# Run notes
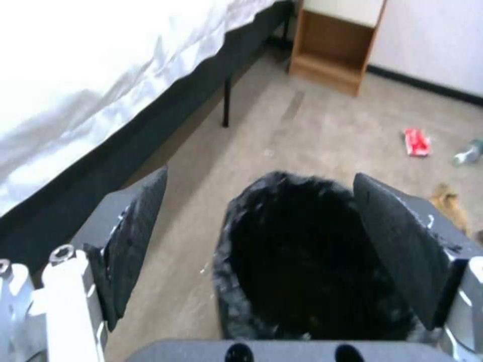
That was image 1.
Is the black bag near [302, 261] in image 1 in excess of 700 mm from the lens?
no
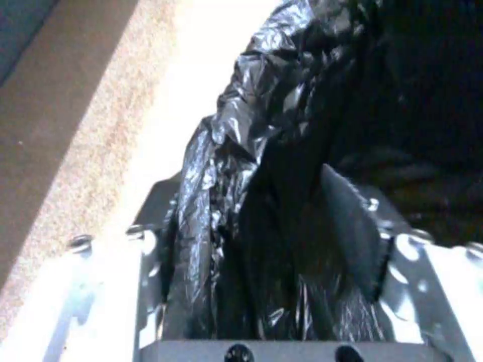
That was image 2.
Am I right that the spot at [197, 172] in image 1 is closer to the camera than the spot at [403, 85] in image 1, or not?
yes
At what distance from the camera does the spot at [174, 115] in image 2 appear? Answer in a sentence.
That's 456 mm.
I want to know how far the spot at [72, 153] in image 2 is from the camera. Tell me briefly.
Close to 442 mm.
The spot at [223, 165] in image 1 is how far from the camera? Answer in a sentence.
It's roughly 865 mm from the lens.
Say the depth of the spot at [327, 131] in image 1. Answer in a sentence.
I'd say 1101 mm.
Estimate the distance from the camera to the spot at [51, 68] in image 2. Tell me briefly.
Roughly 516 mm from the viewpoint.
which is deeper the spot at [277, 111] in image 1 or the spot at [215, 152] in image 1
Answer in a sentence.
It's the spot at [277, 111] in image 1.
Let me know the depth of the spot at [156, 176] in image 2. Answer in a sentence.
I'd estimate 412 mm.
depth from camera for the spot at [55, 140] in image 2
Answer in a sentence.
The depth is 454 mm.
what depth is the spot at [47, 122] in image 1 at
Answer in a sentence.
I'd say 273 mm.
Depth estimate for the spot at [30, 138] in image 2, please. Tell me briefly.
Around 457 mm.
